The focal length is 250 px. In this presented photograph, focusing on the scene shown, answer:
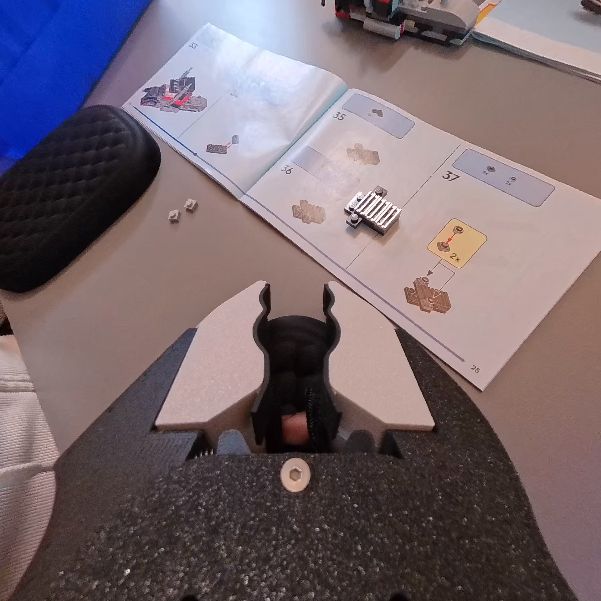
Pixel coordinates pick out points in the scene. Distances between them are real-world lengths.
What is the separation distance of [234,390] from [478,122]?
0.22 m

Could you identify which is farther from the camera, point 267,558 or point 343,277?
point 343,277

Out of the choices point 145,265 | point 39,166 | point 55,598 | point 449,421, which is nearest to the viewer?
point 55,598

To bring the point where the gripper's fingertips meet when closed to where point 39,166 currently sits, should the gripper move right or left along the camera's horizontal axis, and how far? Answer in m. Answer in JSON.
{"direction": "left", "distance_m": 0.235}

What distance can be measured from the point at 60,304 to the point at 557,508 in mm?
332

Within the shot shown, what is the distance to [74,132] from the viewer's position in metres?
0.23

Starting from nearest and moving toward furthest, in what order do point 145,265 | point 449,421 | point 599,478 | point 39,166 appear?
point 449,421 < point 599,478 < point 145,265 < point 39,166

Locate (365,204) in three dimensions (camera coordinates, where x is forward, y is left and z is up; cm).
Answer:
(16.1, -4.1, 6.1)

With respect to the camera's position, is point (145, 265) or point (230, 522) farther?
point (145, 265)

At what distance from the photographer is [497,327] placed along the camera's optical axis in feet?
0.44

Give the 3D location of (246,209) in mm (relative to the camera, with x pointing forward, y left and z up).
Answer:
(193, 41, 70)

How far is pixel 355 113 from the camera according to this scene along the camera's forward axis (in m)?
0.19

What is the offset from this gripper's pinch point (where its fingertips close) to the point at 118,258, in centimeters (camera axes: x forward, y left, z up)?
(6.0, 14.6, 2.6)

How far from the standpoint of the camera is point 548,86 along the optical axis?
166 mm

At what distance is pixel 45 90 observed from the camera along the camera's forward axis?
25.2 centimetres

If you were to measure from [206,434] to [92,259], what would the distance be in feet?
0.73

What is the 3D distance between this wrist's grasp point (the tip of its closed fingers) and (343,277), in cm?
3.4

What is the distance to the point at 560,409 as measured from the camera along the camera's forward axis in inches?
4.68

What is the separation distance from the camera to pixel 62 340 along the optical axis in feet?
0.63

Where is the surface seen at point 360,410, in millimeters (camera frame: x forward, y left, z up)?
(67, -16, -29)

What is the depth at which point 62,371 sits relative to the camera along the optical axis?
18.5 cm

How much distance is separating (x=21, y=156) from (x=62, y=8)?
144 mm

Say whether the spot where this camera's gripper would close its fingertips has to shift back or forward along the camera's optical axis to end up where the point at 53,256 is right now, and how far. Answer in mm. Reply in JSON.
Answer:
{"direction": "forward", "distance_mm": 60}

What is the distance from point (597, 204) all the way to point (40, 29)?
18.11 inches

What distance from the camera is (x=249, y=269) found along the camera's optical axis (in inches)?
6.96

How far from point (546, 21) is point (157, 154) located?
0.31m
